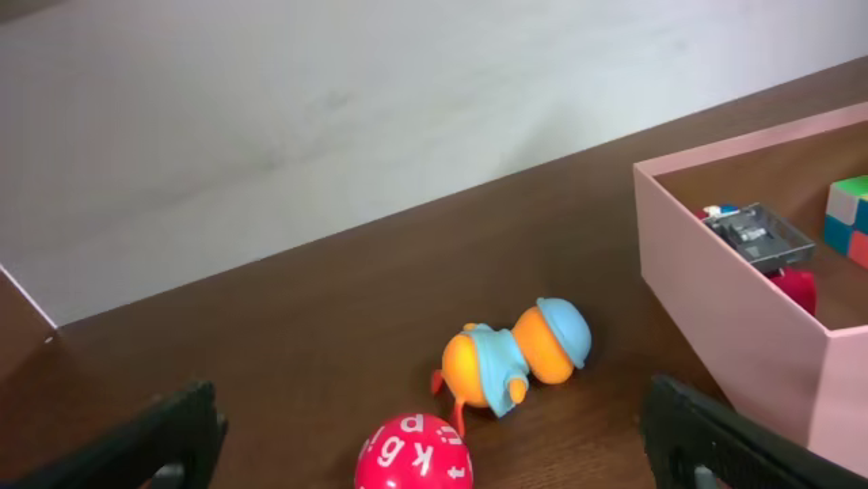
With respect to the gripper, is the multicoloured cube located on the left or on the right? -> right
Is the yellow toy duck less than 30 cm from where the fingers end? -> Yep.
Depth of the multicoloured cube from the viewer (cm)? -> 30.8
